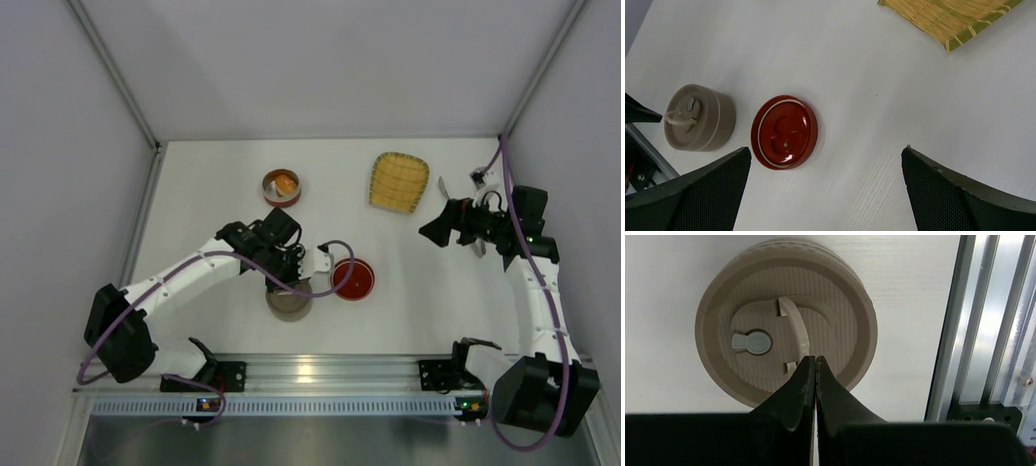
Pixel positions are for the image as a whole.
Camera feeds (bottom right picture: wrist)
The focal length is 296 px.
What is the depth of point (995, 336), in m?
0.26
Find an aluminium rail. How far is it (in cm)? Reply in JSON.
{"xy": [997, 295], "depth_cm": 24.5}
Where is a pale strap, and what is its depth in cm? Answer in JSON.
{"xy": [795, 327], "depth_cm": 16.9}
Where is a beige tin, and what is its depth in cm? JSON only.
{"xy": [846, 349], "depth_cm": 19.3}
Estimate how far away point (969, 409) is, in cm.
28.9
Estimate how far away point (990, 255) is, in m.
0.23
